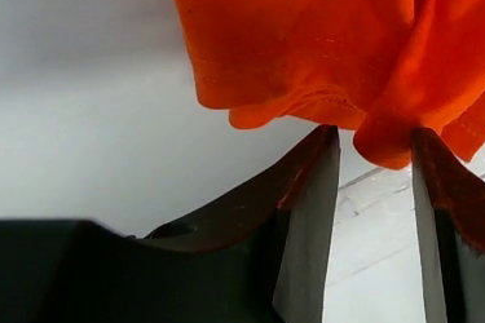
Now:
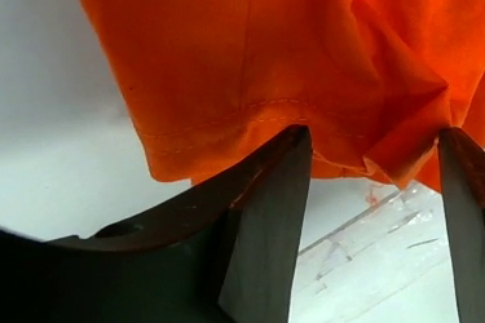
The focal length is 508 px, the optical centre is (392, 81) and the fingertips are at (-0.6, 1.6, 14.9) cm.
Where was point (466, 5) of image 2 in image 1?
out of view
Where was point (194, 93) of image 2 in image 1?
[243, 22]
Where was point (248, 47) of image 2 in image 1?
out of view
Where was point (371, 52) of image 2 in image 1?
[414, 3]
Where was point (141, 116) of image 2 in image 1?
[195, 41]
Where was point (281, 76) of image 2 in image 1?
[325, 15]
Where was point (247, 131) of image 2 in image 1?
[289, 66]
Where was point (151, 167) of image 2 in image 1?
[199, 92]
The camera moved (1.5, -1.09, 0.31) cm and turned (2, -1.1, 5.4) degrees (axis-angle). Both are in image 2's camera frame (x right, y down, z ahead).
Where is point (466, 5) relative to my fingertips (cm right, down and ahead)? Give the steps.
Match in image 1: out of view, so can't triangulate
Depth by eye ≈ 15.0 cm
Right of the camera = (x − centre x) × depth / focal length = (466 − 392) × 15.0 / 508 = 2.2 cm
Down from the camera = (y − centre y) × depth / focal length = (5 − 81) × 15.0 / 508 = -2.2 cm
Offset = (right, down, depth) − fingertips = (2.2, -2.2, 15.0) − (-0.6, 1.6, 14.9) = (2.8, -3.8, 0.1) cm
Between the fingers? no
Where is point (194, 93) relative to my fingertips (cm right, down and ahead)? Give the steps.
Match in image 1: (243, 22)
Lens distortion: small
With the camera's turn undone = (243, 22) rotated by (-2, 1.1, -5.4) degrees = (250, 54)
Disparity in x = 250 − 194 = 56 px
Pixels from centre = 250 − 392 = -142 px
Depth = (focal length × move right − pixels from centre × move ahead) / disparity = (508 × 1.5 − (-142) × 0.31) / 56 = (762 − (-44.02)) / 56 = 806.02 / 56 = 14.4 cm
Right of the camera = (x − centre x) × depth / focal length = (194 − 392) × 14.4 / 508 = -5.6 cm
Down from the camera = (y − centre y) × depth / focal length = (93 − 81) × 14.4 / 508 = 0.3 cm
Offset = (right, down, depth) − fingertips = (-5.6, 0.3, 14.4) − (-0.6, 1.6, 14.9) = (-5.0, -1.3, -0.5) cm
Between the fingers? no
